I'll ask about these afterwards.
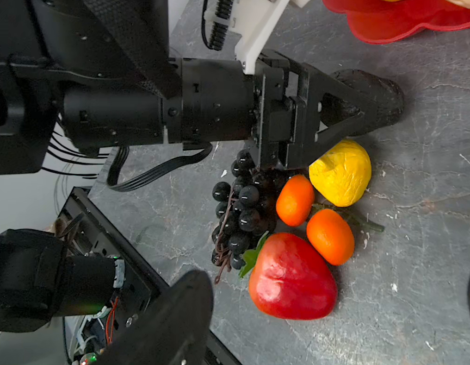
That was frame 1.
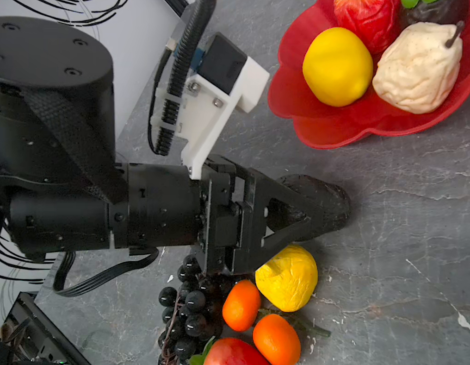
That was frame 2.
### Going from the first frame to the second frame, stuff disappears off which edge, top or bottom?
bottom

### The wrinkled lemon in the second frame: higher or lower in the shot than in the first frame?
lower

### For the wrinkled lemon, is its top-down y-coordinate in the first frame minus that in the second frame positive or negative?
negative

